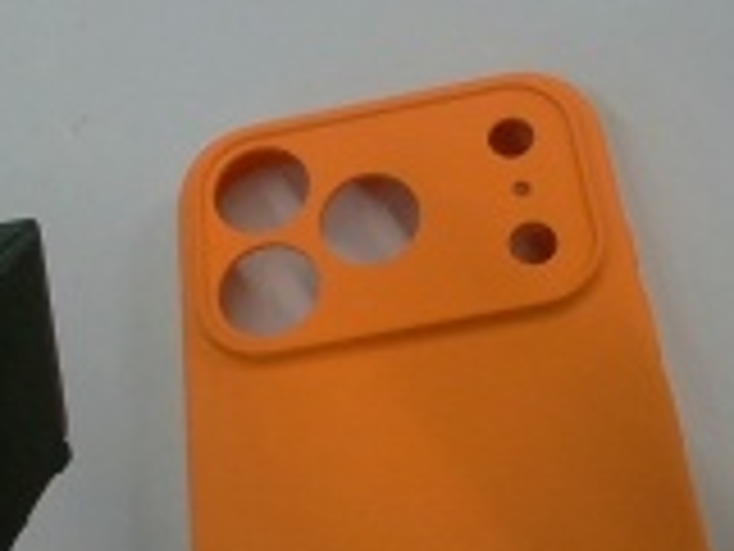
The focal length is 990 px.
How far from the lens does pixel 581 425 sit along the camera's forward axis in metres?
0.145

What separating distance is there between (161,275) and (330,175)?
0.124 ft

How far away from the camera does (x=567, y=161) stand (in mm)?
163

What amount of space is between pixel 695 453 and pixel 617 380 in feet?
0.059

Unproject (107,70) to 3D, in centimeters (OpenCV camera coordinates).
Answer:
(-5.3, -4.2, 20.6)

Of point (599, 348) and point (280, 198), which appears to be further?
point (280, 198)

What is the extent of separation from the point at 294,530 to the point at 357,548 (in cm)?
1.0

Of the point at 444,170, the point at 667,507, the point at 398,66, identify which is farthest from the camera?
the point at 398,66

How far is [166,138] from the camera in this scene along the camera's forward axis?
0.641 ft

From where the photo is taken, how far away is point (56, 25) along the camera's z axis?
21.4 cm

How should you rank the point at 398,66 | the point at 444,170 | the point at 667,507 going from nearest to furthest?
the point at 667,507
the point at 444,170
the point at 398,66

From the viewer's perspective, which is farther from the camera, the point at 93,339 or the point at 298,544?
the point at 93,339

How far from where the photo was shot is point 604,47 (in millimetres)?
186

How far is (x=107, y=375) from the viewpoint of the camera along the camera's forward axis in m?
0.176

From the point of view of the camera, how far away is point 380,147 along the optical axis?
0.171 metres

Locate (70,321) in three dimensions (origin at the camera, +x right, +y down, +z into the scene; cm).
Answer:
(-5.4, 0.8, 18.2)

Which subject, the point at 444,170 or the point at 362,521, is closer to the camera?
the point at 362,521

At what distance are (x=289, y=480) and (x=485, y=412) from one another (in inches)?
1.24

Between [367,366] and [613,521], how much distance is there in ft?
0.143

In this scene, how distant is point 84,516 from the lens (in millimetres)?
165

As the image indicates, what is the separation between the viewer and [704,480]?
0.489 ft

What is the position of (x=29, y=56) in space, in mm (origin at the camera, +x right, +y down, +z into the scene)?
(-71, -46, 211)

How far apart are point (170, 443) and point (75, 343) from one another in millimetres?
28
